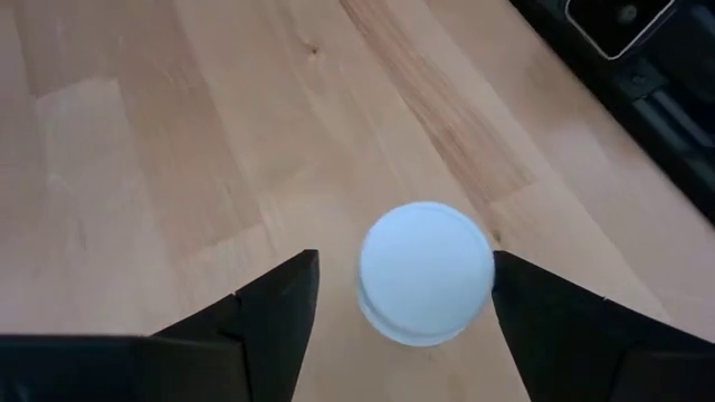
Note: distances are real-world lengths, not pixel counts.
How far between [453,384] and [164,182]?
6.53 inches

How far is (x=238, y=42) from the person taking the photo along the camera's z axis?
21.6 cm

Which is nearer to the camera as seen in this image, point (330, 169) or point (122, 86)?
point (330, 169)

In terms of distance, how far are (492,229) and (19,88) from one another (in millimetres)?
275

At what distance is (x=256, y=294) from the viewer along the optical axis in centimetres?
7.4

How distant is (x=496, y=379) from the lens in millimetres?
146

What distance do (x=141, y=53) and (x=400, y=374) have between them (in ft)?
0.75

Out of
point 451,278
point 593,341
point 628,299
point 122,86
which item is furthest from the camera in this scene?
point 122,86

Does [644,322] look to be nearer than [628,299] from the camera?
Yes

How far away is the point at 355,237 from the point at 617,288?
0.385 feet

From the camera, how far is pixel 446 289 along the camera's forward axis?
0.09 m

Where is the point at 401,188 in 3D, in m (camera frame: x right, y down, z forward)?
(0.020, -0.008, 0.178)

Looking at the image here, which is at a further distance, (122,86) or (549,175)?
(122,86)

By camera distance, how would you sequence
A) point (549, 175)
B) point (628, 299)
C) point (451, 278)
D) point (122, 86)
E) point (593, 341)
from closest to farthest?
point (593, 341)
point (451, 278)
point (628, 299)
point (549, 175)
point (122, 86)

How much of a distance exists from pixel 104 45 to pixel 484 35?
230 millimetres

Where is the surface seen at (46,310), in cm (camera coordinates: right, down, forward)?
(-14.3, 4.8, 16.2)

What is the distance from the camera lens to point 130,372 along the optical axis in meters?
0.04

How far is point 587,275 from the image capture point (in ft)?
0.52

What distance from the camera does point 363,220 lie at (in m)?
0.17

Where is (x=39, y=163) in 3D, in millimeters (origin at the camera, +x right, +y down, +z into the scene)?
(-171, -22, 191)

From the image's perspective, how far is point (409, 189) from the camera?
0.582ft

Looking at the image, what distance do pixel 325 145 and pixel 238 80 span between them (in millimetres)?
68

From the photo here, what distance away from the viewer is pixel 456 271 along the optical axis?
9.3 centimetres
